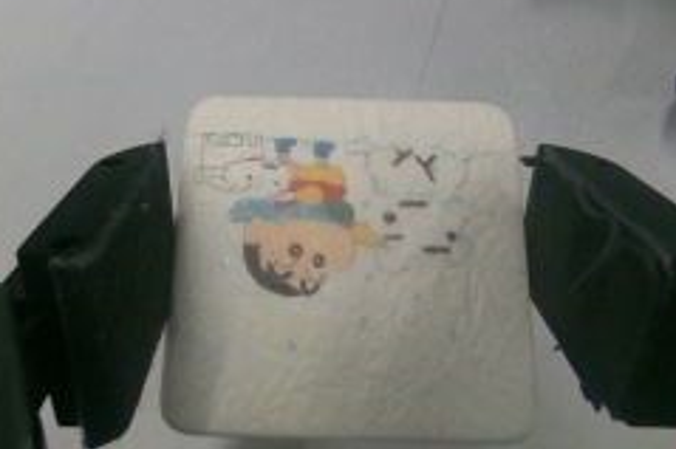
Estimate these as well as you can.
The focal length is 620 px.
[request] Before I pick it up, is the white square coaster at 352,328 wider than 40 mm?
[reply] Yes
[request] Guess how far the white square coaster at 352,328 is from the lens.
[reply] ~8.8 cm
